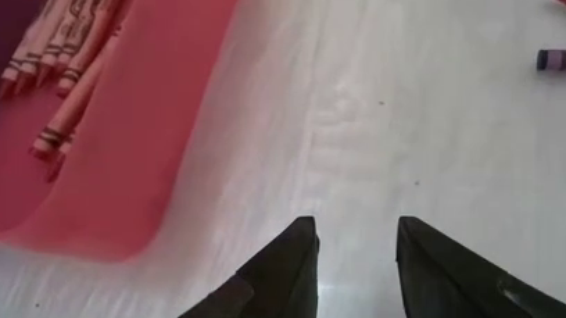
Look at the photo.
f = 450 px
vertical gripper jog to the red plastic tray at pixel [144, 145] in wrist frame (cm): up 0.5
remaining stroke from the gripper tips to the red plastic tray at pixel [144, 145] (cm): 6.0
the red plastic tray at pixel [144, 145] left-right offset from the gripper axis (cm): left 7.3
